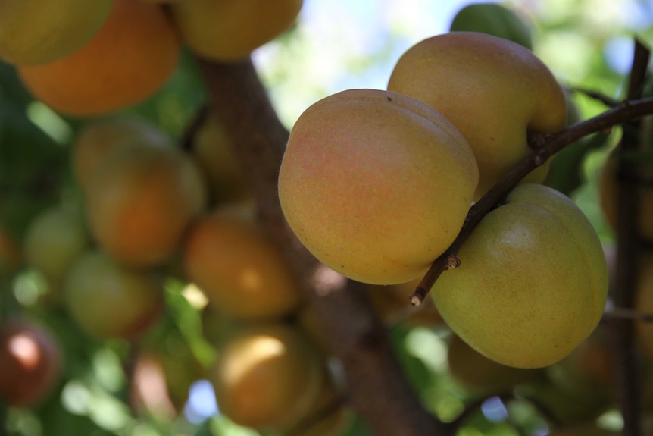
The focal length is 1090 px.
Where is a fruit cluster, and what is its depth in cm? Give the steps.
Pixel: (429, 191)
Edge pixels: (349, 91), (588, 334)
Span in pixels = √((588 - 349)² + (334 - 91)²) = 341 px
Real span ≈ 8.0 cm
Depth = focal length × real span / span in pixels = 1090 × 8.0 / 341 = 25.6 cm
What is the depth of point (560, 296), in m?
0.255
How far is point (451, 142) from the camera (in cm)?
25.3
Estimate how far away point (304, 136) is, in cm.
25.2
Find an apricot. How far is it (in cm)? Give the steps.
Pixel: (376, 183)
Edge pixels: (295, 123), (450, 243)
Span in pixels = √((450 - 295)² + (243 - 123)²) = 196 px
Real span ≈ 4.4 cm
Depth = focal length × real span / span in pixels = 1090 × 4.4 / 196 = 24.5 cm
